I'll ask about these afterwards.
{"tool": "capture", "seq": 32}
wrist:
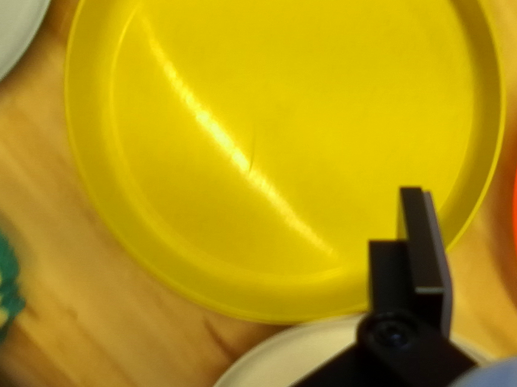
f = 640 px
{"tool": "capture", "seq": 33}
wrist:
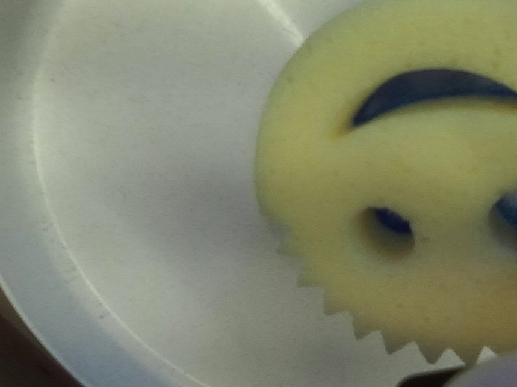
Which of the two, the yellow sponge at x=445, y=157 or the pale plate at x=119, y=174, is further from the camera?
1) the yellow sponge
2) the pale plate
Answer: 2
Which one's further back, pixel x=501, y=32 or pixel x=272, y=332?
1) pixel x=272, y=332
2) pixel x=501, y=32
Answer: 1
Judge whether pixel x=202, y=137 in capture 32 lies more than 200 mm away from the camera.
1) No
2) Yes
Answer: 2
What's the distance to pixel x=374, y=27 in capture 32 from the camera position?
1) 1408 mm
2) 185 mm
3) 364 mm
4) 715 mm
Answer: 3
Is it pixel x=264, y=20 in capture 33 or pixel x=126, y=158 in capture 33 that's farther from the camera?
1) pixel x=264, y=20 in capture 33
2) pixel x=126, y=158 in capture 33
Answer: 2
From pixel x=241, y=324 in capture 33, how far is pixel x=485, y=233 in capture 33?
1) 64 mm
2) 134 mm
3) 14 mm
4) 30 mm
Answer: 2
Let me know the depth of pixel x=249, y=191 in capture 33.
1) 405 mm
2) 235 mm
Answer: 2
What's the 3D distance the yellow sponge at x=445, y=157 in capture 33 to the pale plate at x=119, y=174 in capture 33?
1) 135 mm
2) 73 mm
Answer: 1
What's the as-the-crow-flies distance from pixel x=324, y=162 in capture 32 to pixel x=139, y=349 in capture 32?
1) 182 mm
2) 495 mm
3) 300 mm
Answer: 1
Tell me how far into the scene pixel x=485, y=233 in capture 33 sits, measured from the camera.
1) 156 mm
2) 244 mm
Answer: 1
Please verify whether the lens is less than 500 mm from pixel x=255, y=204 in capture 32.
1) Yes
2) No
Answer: 1
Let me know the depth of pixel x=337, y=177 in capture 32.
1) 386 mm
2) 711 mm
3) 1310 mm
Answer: 1
